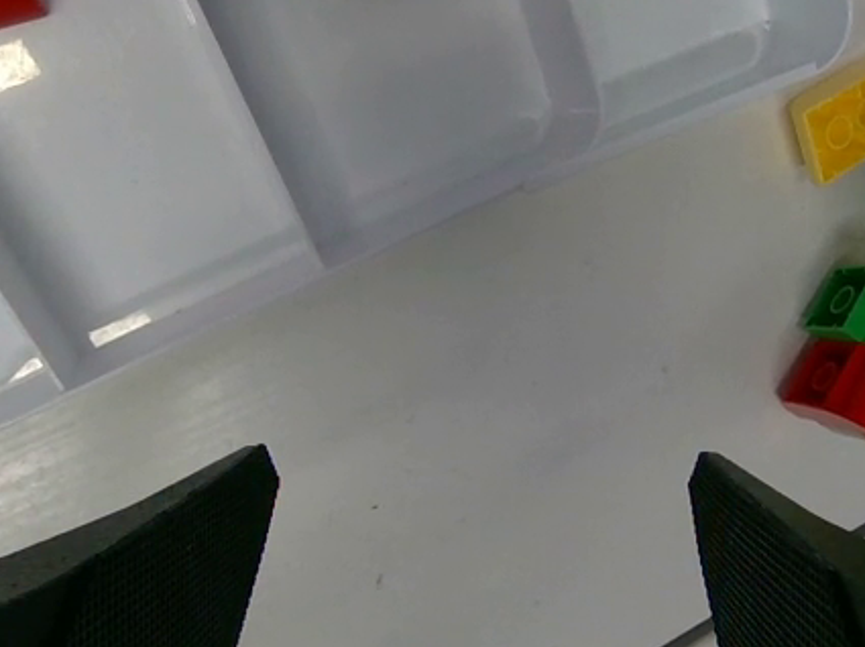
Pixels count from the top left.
Question: In image coordinates where y increases downward, which object has the bigger y value: the red lego at (849,387) or the yellow brick at (849,116)?
Answer: the red lego

Question: If the red lego at (849,387) is the target, which direction of camera turn would correct the aim, right or left?
Answer: right

